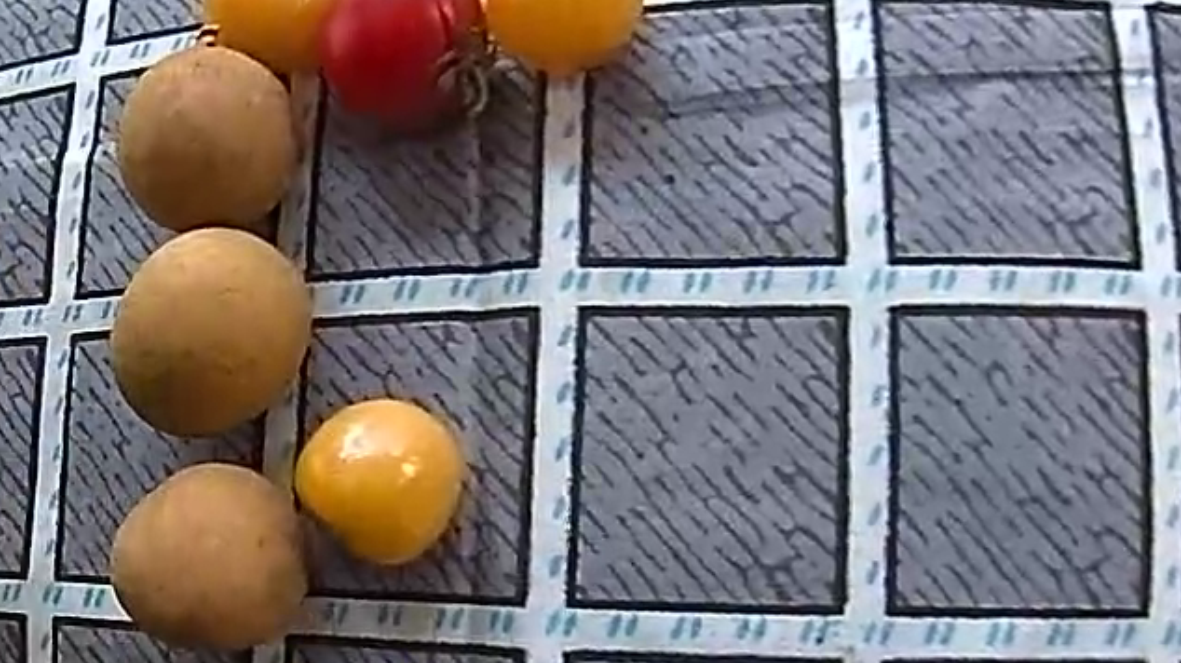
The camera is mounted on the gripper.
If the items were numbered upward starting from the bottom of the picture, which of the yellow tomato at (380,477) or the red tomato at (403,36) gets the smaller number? the yellow tomato
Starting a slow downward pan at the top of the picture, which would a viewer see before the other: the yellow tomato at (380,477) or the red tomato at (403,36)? the red tomato
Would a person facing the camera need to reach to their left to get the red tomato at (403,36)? no
